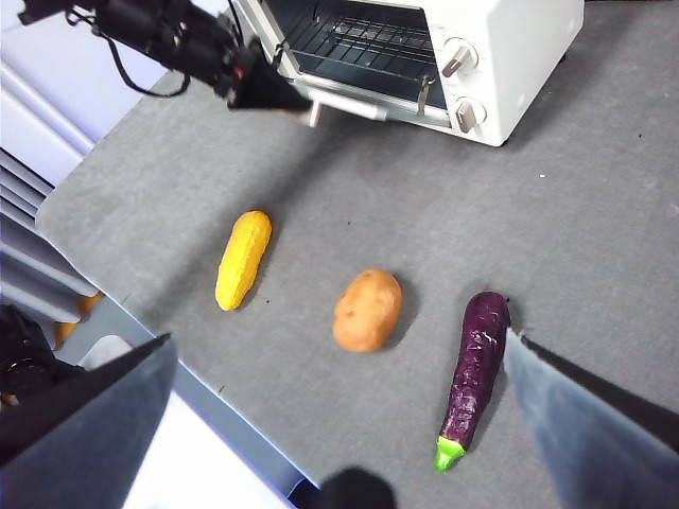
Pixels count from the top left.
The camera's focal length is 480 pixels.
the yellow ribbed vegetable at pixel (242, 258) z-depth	23.0 inches
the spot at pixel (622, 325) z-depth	17.3 inches
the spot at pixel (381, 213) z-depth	23.2 inches
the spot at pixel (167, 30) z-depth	16.2 inches
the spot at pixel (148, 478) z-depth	2.1 inches
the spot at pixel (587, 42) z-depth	24.0 inches
